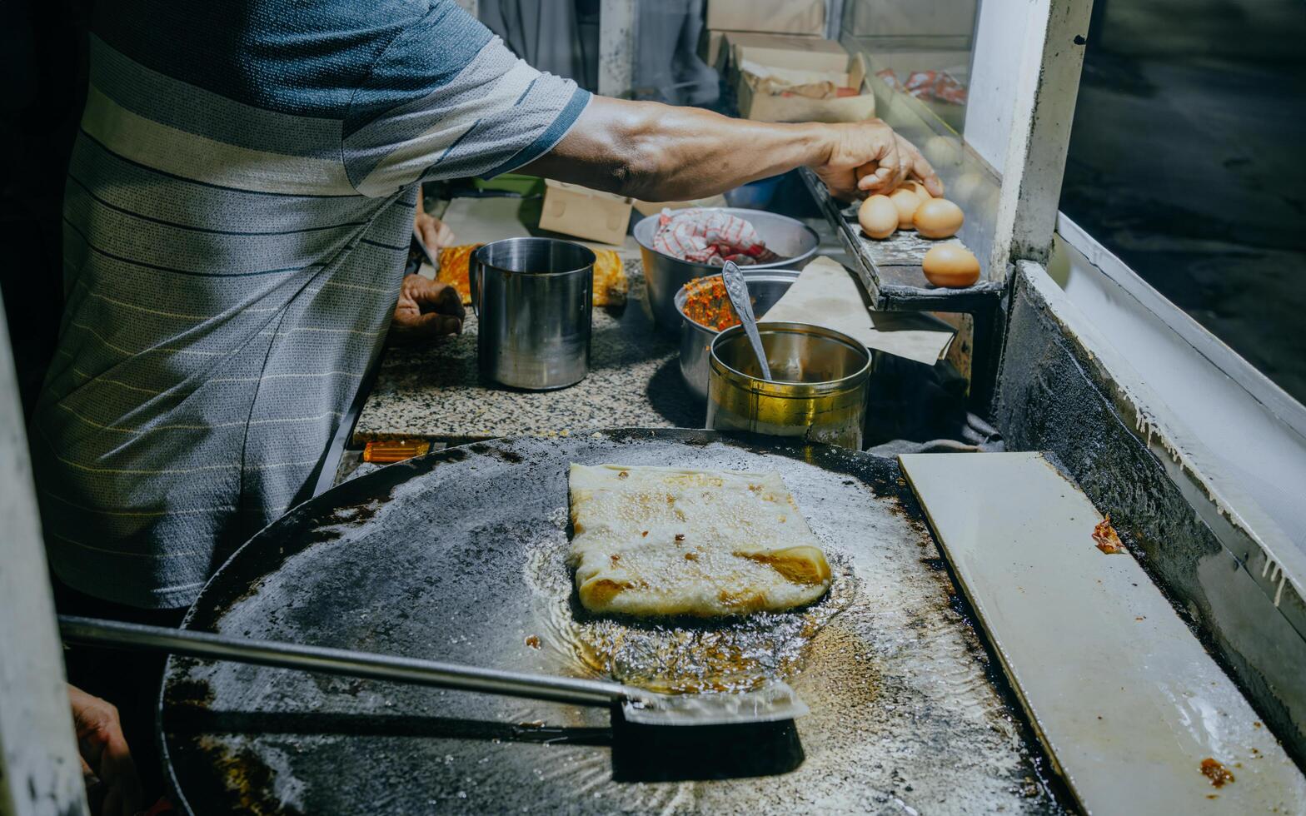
For this image, determine the depth of the gold tin can located at (x=795, y=386). I need it in centimetres.
125.0
Distance, the metal spatula located at (x=451, y=678) to the gold tin can located at (x=795, y=386)? I need it in centimetres.
50.8
How much extra distance from the camera does the stainless steel bowl located at (x=682, y=271) have compared with the flat griddle located at (x=512, y=599)? I need it in centimetres.
63.1
